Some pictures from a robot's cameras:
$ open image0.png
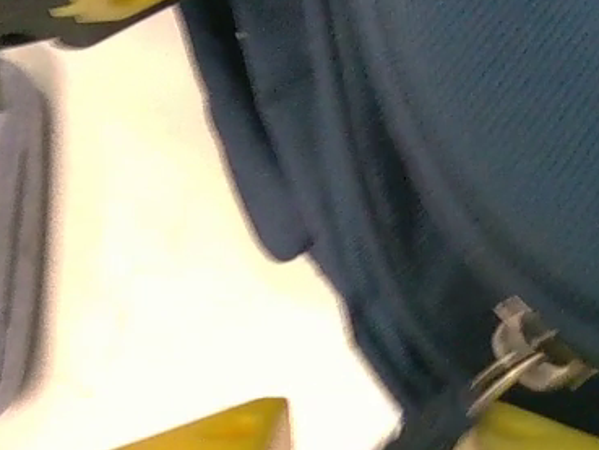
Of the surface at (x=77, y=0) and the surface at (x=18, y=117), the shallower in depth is the surface at (x=77, y=0).
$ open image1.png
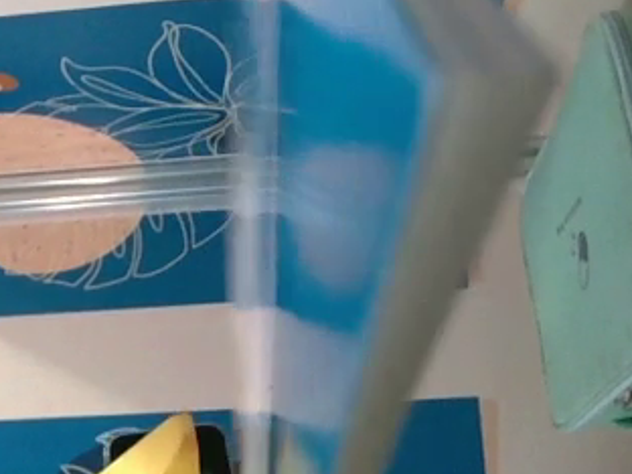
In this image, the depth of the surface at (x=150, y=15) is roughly 58.2 centimetres.
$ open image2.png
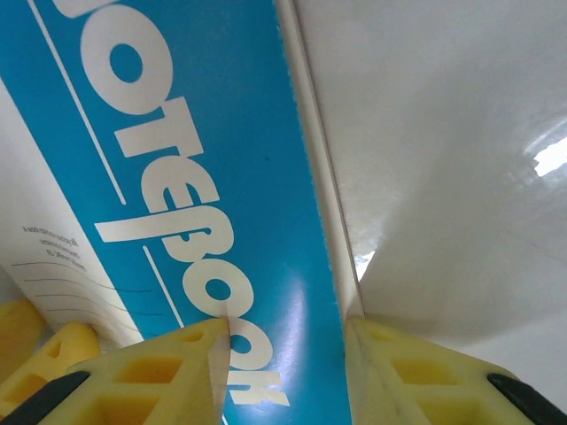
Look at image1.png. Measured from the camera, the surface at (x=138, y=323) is 78.4 centimetres away.
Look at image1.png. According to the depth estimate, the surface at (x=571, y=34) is 63.7 centimetres from the camera.
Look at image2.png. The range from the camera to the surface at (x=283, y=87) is 6.3 centimetres.
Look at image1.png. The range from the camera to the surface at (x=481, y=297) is 78.4 centimetres.
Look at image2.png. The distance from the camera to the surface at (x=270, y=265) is 8.3 centimetres.
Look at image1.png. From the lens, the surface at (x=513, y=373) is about 75.6 centimetres away.
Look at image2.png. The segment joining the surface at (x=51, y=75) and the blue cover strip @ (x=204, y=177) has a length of 3.9 centimetres.
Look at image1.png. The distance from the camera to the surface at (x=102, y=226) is 81.2 centimetres.
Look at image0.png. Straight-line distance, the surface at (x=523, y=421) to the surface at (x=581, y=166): 3.6 centimetres.
